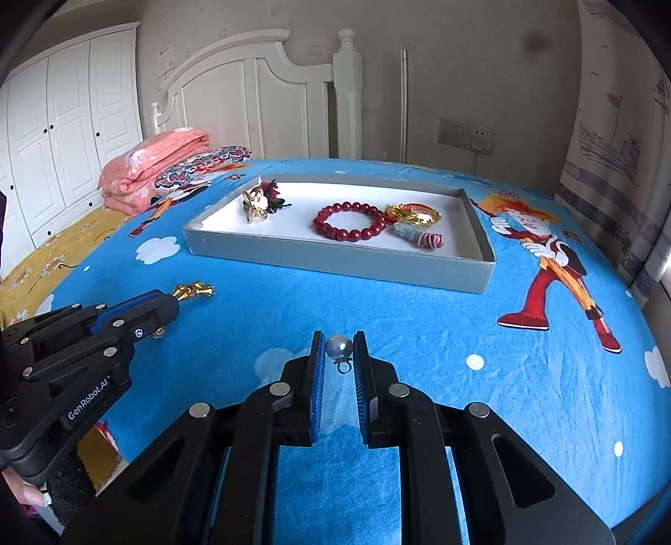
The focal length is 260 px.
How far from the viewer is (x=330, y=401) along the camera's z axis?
130 mm

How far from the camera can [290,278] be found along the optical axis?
0.213 metres

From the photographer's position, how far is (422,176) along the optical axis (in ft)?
1.416

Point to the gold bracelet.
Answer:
(195,289)

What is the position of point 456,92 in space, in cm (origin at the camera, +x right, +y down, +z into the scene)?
(35.9, -55.8, 57.2)

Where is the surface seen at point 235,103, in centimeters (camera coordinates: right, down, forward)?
(-45.7, -77.7, 89.9)

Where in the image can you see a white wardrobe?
(63, 138)

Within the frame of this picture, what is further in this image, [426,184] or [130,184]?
[130,184]

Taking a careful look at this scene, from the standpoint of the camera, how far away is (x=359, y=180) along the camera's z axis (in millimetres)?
326

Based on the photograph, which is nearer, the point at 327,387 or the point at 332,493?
the point at 332,493

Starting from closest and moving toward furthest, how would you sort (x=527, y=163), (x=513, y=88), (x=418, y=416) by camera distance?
(x=418, y=416) < (x=513, y=88) < (x=527, y=163)

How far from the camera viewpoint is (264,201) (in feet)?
0.980

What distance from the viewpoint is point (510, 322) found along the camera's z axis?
164 mm

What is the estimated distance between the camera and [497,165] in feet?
2.095

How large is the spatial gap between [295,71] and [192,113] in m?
0.748

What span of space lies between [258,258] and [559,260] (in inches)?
13.15

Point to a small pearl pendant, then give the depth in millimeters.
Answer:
[339,347], 117 millimeters

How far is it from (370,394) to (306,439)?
0.96 inches

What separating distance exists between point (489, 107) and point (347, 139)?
1.575ft

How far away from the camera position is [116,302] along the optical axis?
7.65 inches
